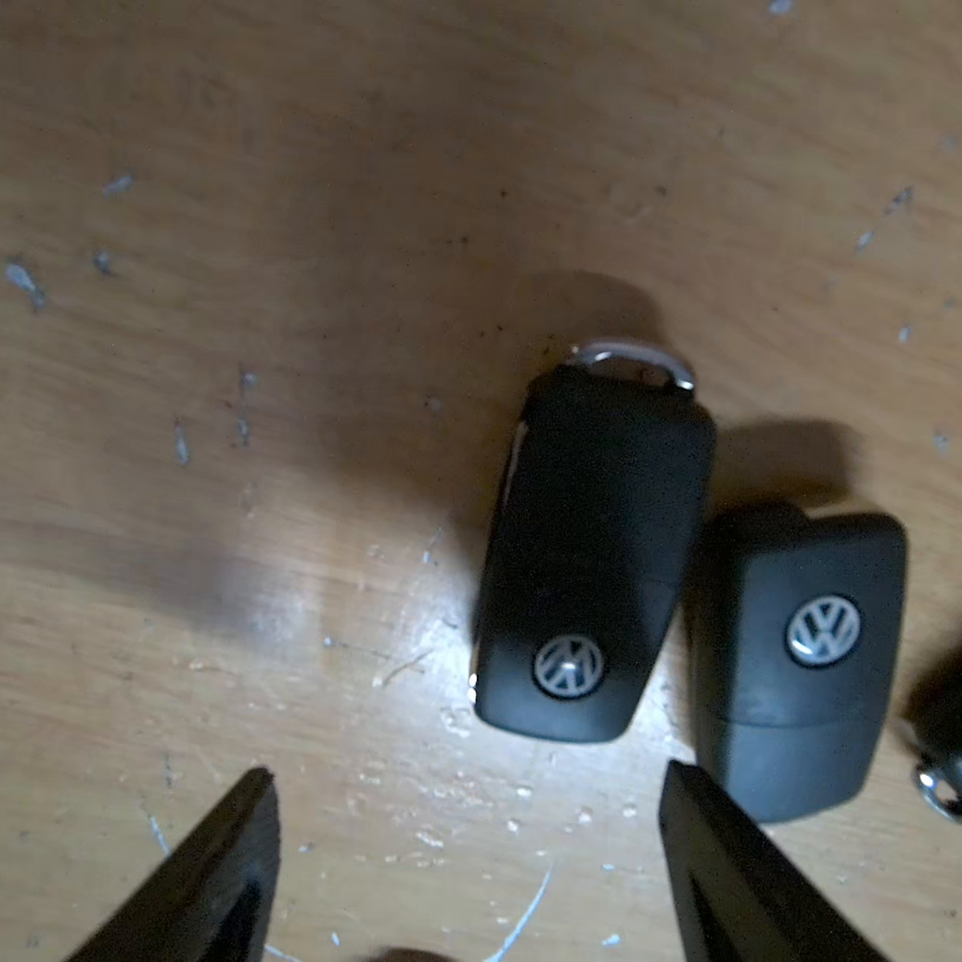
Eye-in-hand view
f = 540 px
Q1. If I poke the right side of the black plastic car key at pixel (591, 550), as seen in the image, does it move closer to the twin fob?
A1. no

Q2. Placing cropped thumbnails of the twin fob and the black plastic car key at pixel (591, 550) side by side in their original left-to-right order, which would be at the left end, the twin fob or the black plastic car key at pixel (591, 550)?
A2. the black plastic car key

